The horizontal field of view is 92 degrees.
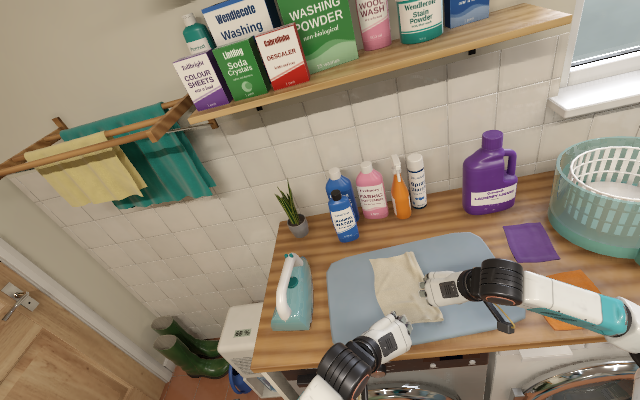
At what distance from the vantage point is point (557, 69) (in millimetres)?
946

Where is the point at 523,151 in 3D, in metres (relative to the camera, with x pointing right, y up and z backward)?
(0.738, 0.176, -1.122)

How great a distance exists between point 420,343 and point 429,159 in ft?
2.136

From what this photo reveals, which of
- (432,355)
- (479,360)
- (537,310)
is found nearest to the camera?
(537,310)

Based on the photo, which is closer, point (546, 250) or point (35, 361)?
point (546, 250)

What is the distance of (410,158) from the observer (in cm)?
106.9

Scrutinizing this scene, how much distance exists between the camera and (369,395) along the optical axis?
950 mm

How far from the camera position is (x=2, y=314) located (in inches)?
46.29

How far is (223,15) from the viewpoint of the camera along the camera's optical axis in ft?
2.617

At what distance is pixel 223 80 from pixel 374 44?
0.430m

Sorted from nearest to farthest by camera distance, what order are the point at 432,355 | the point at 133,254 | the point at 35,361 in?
the point at 432,355 → the point at 35,361 → the point at 133,254

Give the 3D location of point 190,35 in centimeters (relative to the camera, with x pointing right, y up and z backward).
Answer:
(-36.2, 46.0, -86.4)

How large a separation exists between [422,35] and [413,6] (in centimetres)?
7.1

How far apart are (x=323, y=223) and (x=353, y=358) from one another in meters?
0.769

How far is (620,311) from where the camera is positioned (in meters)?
0.548

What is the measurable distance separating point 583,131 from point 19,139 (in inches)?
80.32

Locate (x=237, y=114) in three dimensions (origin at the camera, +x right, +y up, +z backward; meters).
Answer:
(-0.286, 0.296, -1.071)

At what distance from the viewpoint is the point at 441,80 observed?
978mm

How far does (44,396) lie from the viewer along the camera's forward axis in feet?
4.135

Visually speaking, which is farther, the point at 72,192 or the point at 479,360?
the point at 72,192

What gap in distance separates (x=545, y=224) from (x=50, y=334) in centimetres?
196.2

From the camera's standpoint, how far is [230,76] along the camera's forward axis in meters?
0.813

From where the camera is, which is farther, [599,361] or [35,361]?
[35,361]
